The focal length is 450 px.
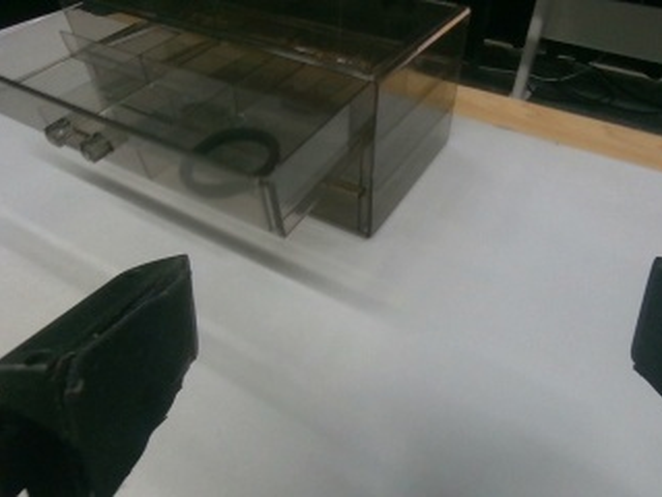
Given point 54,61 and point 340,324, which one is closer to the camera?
point 340,324

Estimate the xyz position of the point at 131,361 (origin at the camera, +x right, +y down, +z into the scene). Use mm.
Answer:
(-29, 17, 69)

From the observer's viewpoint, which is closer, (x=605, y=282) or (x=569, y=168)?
(x=605, y=282)

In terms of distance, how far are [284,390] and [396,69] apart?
0.544 ft

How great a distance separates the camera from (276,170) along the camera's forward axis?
175 mm

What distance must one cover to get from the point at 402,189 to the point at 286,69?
0.110 metres

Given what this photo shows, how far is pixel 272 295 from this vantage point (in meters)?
0.257

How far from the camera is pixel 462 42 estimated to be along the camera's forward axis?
0.973 feet

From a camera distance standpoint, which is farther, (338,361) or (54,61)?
(54,61)

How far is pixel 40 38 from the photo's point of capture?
29.5 cm

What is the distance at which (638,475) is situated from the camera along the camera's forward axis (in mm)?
181

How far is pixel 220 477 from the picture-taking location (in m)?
0.191

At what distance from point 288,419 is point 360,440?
34 mm

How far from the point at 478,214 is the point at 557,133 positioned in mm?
175

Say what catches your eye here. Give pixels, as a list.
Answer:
- small clear handle (79, 141)

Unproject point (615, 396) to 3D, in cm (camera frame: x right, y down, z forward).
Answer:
(13.8, 7.2, 20.6)

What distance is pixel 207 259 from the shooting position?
0.909ft

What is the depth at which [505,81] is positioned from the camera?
178.8cm
